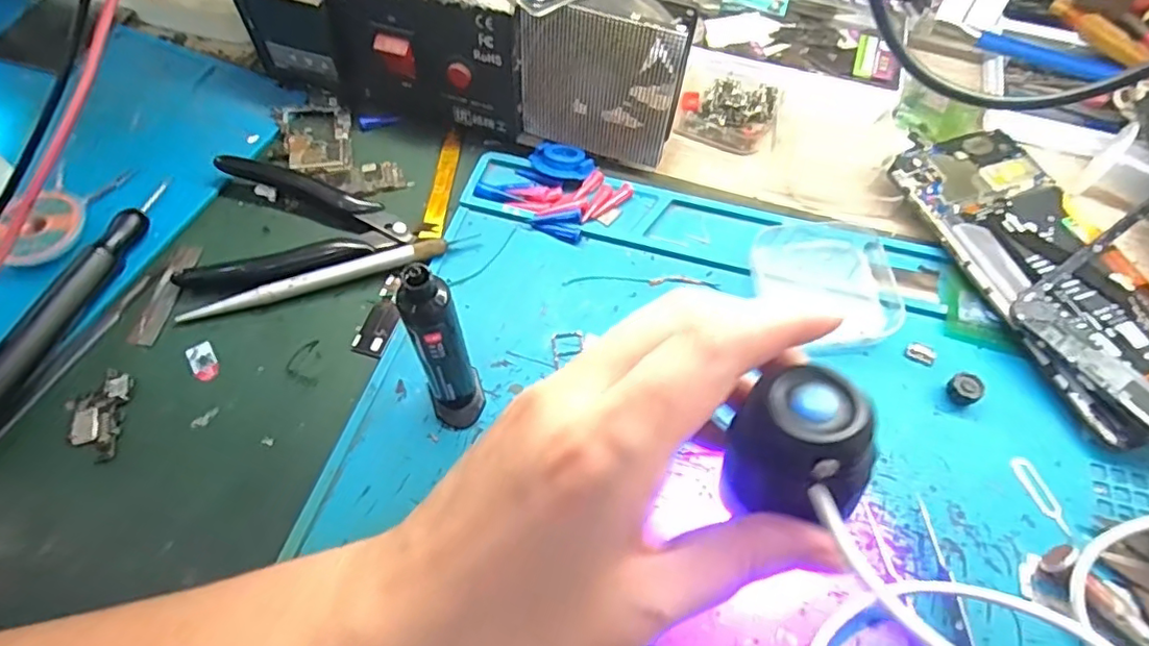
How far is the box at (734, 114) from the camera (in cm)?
35.5
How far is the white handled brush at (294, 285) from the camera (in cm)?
29.0
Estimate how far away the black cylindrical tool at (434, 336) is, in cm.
22.4
